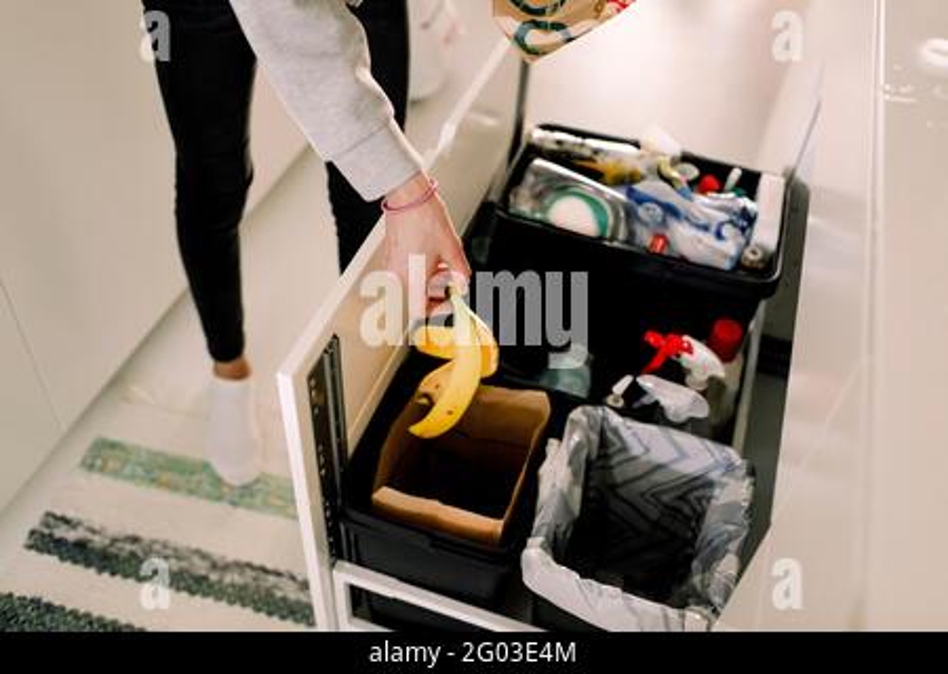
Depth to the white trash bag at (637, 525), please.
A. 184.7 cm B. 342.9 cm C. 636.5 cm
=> A. 184.7 cm
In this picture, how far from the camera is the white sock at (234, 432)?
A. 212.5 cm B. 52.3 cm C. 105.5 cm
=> A. 212.5 cm
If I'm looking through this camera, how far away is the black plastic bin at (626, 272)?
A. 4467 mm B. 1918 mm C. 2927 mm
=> B. 1918 mm
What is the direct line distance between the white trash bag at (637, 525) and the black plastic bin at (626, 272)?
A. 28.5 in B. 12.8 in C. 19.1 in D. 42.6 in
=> B. 12.8 in
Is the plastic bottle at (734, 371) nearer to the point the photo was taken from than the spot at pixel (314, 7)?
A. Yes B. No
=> B. No
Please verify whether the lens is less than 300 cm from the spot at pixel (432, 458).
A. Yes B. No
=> A. Yes
